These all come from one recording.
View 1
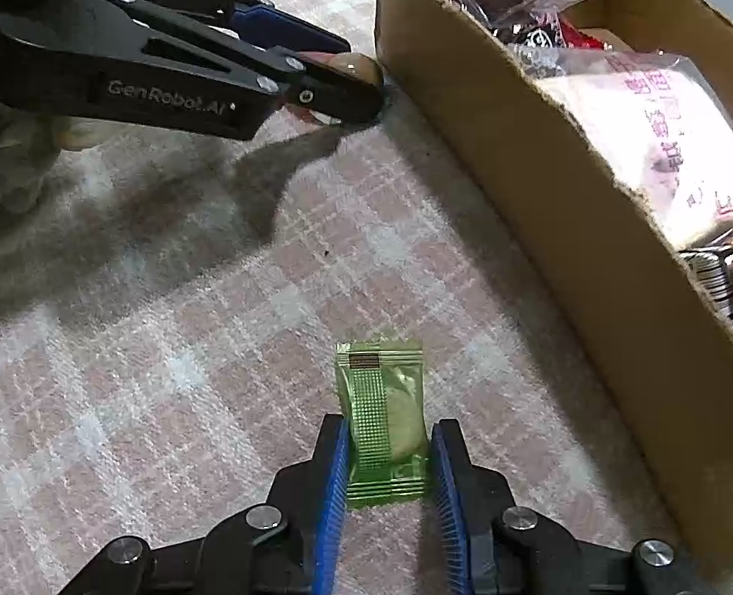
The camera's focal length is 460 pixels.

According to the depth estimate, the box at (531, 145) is 12.6 cm from the camera.
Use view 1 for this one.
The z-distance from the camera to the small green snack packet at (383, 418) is 12.7 cm.
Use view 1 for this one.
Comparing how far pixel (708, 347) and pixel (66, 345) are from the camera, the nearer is pixel (708, 347).
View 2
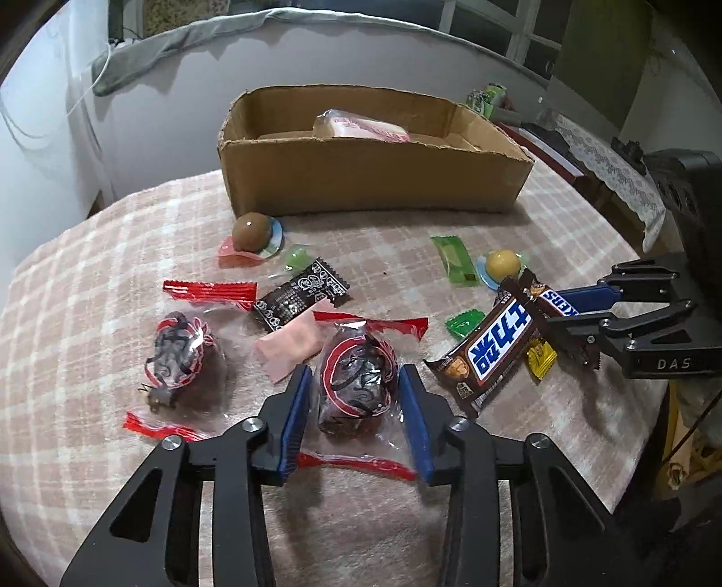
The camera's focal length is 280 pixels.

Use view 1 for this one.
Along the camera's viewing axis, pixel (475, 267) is 15.3 cm out.
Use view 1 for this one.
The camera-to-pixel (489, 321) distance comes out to 14.4 cm.
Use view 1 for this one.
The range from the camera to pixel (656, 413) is 11.4 cm.
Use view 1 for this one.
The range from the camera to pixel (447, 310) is 14.5 cm.
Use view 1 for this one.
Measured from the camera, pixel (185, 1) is 13.3 cm away.
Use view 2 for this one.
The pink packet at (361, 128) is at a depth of 19.4 cm.
